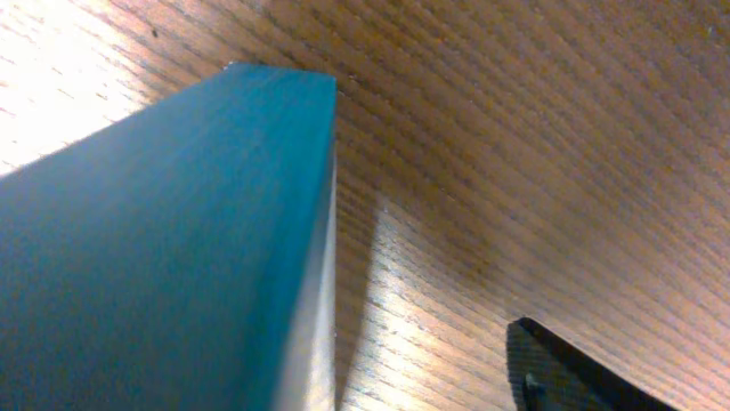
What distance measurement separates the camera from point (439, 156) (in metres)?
0.086

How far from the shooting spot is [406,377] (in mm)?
117

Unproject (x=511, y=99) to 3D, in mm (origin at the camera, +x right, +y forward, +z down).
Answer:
(31, 81, -23)

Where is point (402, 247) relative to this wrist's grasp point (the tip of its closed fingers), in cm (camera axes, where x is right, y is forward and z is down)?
(1.0, 0.1, -2.3)

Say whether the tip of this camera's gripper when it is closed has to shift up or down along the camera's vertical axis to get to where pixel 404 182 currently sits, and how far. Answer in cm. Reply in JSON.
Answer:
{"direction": "up", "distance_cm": 3.9}

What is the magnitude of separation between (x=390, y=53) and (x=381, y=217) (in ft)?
0.124

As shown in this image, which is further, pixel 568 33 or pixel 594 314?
pixel 594 314

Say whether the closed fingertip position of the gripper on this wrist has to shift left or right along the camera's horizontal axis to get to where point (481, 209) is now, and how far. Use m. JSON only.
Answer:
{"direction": "right", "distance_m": 0.029}

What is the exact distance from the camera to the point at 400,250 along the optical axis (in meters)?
0.096

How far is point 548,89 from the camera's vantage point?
0.080 meters

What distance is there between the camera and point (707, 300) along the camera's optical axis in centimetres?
11.0

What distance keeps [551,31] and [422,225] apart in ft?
0.165

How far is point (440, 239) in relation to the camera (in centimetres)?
9.5

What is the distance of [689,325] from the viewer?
0.374 ft

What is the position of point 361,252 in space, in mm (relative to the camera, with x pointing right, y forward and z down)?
(-2, 96, 12)

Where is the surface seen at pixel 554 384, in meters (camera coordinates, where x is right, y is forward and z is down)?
(0.038, 0.074, 0.036)

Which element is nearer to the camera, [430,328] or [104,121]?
[104,121]

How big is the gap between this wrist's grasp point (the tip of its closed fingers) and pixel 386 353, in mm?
21

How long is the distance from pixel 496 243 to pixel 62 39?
0.105 m

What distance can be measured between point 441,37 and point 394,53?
10 mm

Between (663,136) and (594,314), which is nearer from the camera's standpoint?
(663,136)

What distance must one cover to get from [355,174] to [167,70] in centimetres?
4.4

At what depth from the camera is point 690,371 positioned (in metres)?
0.124

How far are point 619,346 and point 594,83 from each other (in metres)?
0.086

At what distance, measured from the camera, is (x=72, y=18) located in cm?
6.9
